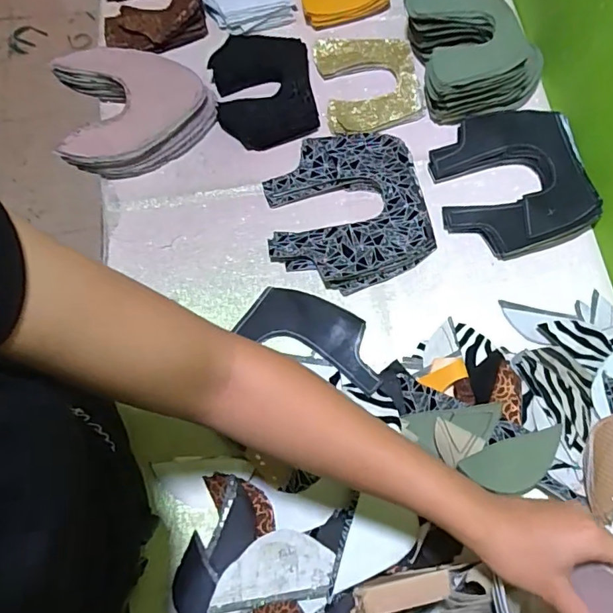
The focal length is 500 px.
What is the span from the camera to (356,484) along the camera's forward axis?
1.123ft

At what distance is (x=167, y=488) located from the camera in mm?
533

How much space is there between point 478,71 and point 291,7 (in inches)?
12.03

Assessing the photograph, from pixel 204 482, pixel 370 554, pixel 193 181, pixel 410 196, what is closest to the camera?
pixel 370 554

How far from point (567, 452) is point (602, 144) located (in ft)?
1.253

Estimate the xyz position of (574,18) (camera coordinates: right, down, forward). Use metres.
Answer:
(0.346, -0.371, 0.612)

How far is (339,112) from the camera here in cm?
67.9

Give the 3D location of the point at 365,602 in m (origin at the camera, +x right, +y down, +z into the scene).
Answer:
(0.047, 0.234, 0.390)

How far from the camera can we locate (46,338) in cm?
25.7

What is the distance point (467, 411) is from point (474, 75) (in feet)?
1.372

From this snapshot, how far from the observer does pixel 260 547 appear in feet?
1.625

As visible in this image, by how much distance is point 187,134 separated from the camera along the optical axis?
67.5cm

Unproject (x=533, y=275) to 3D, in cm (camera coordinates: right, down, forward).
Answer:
(28.0, -3.8, 58.6)

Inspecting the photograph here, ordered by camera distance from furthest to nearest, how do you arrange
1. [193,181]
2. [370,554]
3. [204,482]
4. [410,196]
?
[193,181]
[410,196]
[204,482]
[370,554]

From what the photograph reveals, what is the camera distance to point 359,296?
59.6 centimetres

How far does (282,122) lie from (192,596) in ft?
1.807

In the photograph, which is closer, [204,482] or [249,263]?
[204,482]

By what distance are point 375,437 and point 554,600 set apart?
15.9cm

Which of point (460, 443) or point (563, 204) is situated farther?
point (563, 204)

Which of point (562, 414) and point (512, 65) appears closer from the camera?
point (562, 414)

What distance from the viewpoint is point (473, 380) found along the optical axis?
20.51 inches

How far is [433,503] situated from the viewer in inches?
12.88

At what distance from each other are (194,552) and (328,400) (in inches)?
10.89
